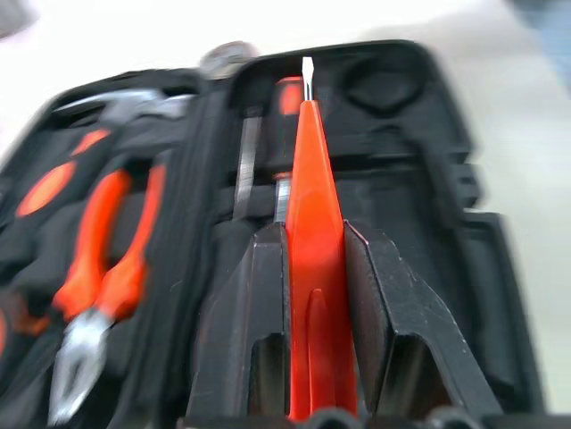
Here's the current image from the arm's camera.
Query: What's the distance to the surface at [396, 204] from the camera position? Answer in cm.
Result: Roughly 17.4 cm from the viewpoint.
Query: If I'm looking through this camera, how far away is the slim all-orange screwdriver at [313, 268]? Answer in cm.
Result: 8.5 cm from the camera.
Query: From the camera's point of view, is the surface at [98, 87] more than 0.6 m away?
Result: No
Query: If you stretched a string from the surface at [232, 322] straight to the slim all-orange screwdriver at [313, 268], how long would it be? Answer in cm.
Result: I'd say 3.0 cm.
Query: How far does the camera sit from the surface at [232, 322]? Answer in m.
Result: About 0.060 m from the camera.
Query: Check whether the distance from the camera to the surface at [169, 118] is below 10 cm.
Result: No
